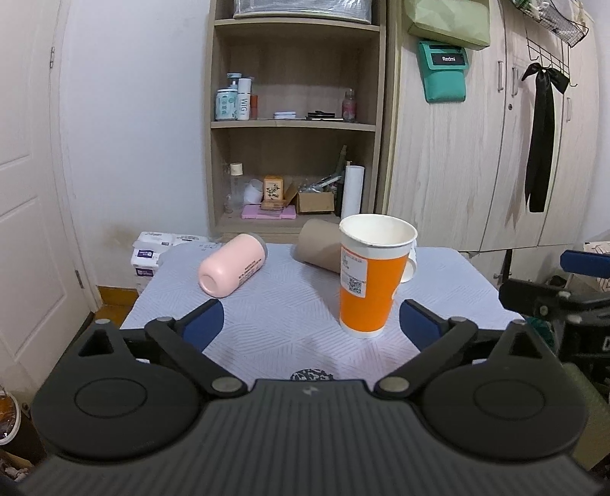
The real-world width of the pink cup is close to 6 centimetres.
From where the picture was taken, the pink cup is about 37 centimetres away.
